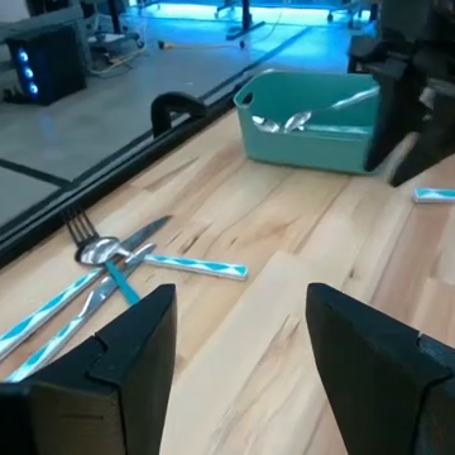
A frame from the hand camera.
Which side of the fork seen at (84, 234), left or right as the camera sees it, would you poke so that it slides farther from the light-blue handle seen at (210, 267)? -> right
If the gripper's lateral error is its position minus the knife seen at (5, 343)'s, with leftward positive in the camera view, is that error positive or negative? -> negative
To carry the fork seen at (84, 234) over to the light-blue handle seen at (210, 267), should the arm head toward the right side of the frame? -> yes
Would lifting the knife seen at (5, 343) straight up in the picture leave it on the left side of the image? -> yes
